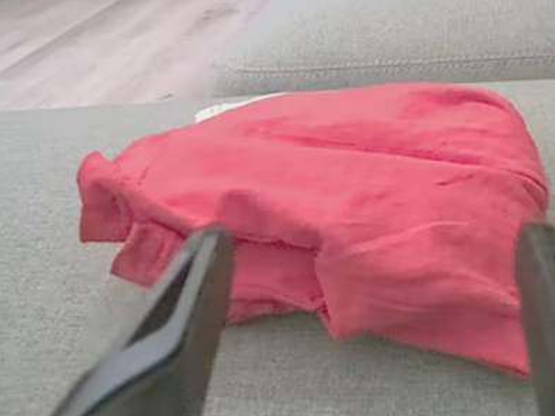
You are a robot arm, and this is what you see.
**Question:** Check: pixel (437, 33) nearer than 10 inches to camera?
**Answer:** No.

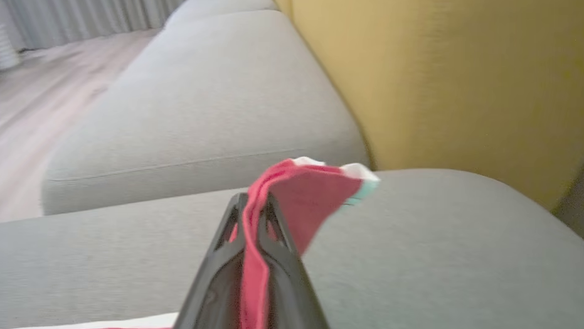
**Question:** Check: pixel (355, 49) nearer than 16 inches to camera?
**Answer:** No.

